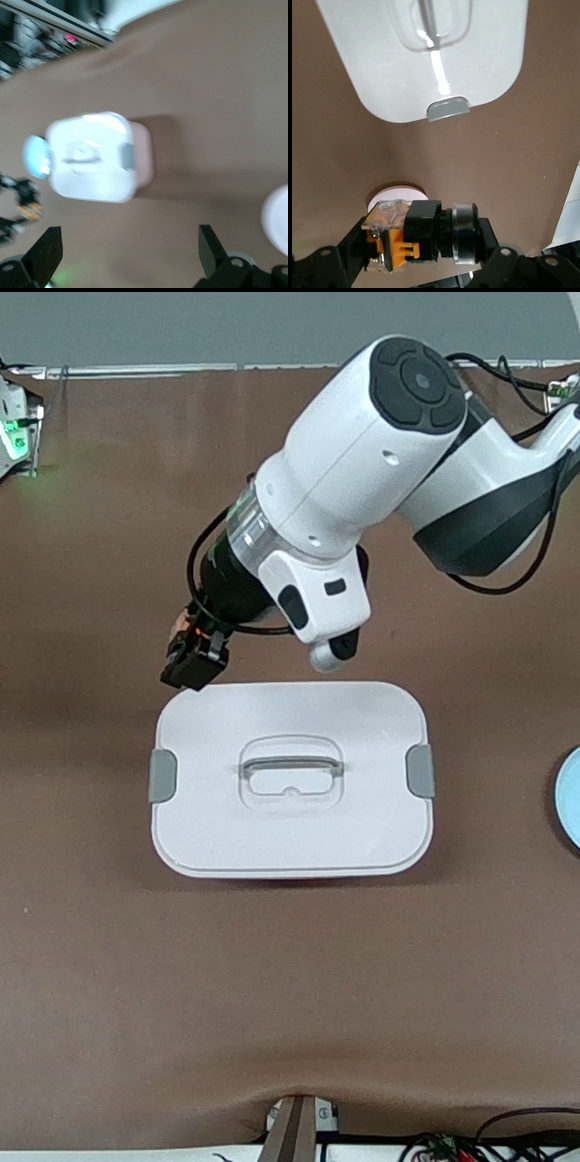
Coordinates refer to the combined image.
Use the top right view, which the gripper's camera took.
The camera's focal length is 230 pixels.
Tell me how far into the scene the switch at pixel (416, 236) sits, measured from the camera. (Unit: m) Estimated at 0.121 metres.
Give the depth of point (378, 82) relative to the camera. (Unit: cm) Looks like 31.0 centimetres.
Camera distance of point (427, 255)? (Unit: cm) Close to 12.2 centimetres.
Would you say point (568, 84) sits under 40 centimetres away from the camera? No
